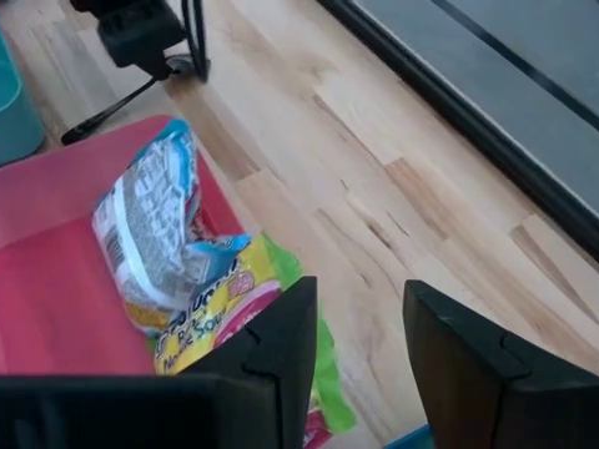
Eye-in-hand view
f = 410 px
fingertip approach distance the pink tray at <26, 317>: 6.0 inches.
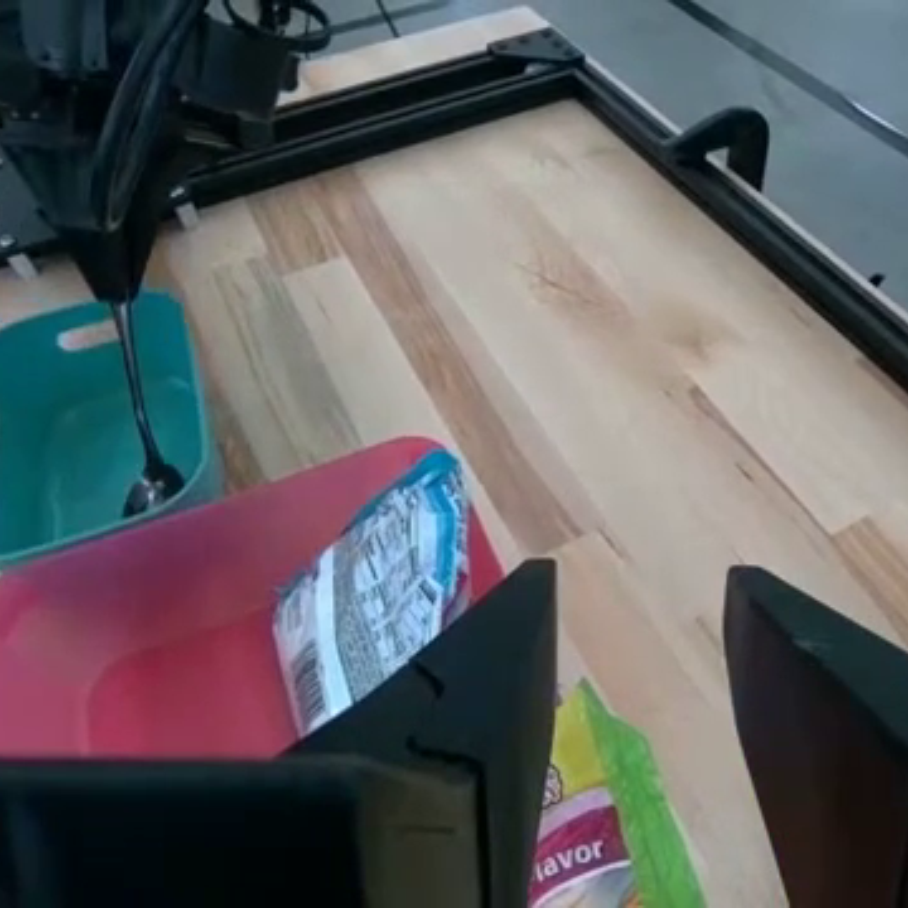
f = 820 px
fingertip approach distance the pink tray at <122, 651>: 8.1 inches.
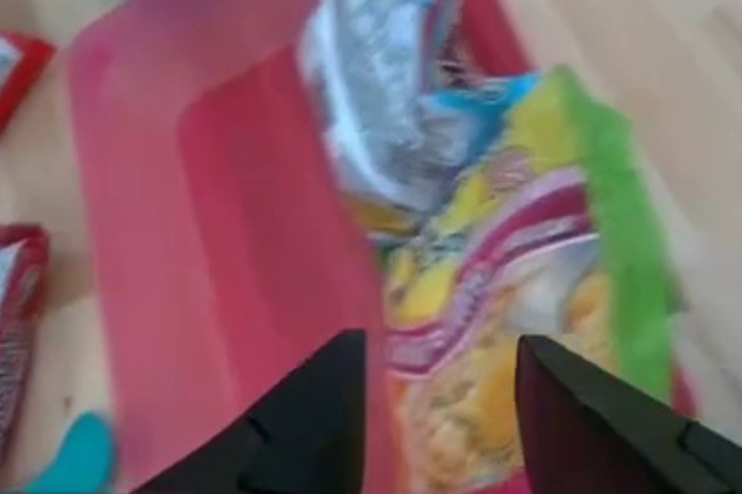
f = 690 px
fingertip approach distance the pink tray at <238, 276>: 8.0 inches.
